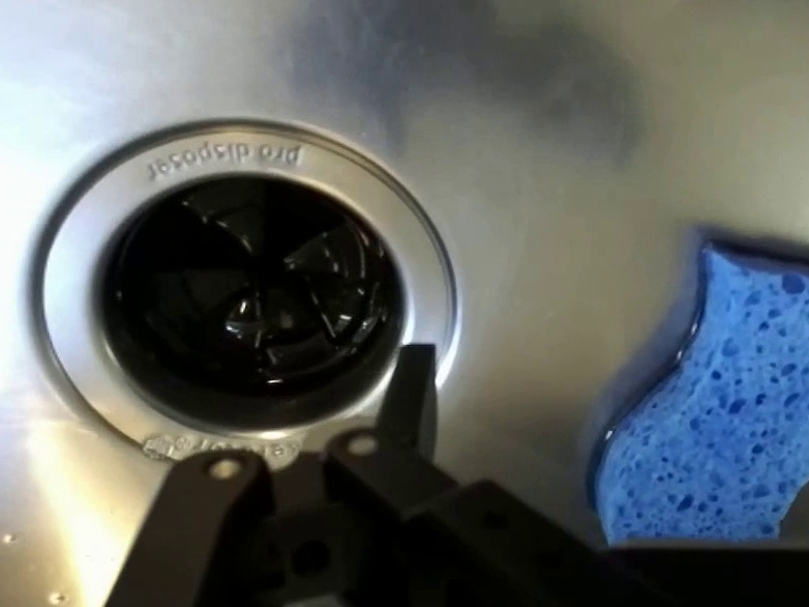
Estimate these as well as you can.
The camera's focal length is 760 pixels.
- Horizontally in the photo, is the path from the blue sponge to the round drain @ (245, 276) to the right or to the left?
- left
- With the gripper camera view in mind, would the round drain be narrower than 5 cm?
- no
- Please state whether the blue sponge is down or up from the round drain in the image frame.
- down
